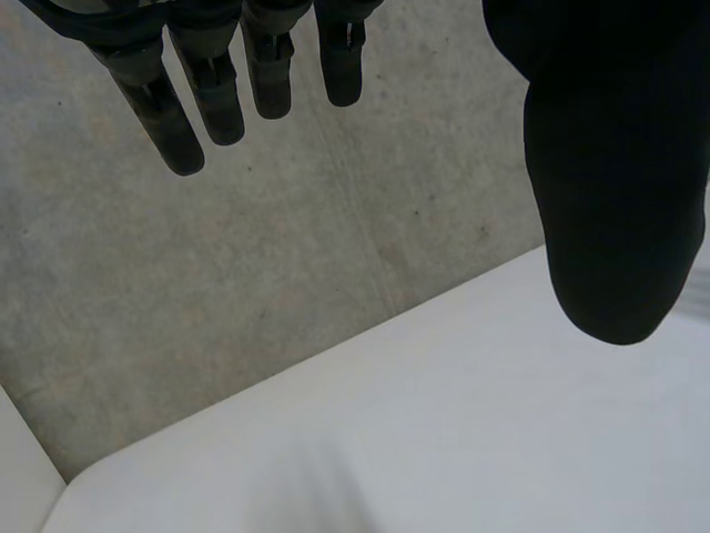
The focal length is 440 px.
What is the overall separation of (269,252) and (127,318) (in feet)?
0.752

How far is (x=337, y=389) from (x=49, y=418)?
1.400 feet

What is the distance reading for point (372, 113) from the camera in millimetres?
704

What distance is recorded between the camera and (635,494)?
297 mm

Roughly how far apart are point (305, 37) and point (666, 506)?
27.17 inches

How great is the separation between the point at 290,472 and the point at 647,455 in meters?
0.327

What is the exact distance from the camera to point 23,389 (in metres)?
0.613

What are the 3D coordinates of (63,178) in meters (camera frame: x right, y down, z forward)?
(-0.400, -0.126, 0.590)

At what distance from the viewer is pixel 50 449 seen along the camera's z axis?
632 mm

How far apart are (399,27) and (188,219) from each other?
453 mm

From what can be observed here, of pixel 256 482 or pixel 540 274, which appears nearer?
pixel 256 482

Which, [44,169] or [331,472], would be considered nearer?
[331,472]

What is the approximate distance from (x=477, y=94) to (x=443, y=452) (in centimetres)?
60.5

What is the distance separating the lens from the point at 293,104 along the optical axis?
0.665 m

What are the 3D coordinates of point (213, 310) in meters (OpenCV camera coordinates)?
(-0.221, 0.062, 0.675)

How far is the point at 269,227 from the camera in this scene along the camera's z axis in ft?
2.238

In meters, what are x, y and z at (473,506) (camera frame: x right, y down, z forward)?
(0.091, 0.183, 0.335)

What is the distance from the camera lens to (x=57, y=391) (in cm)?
62.6

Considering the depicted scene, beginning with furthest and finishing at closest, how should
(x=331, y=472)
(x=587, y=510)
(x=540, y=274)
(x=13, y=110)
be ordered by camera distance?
(x=540, y=274)
(x=13, y=110)
(x=331, y=472)
(x=587, y=510)

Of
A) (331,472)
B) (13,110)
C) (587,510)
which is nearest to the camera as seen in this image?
(587,510)

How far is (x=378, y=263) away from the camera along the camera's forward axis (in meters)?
0.746

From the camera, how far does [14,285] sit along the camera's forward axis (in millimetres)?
592

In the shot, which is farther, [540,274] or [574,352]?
[540,274]
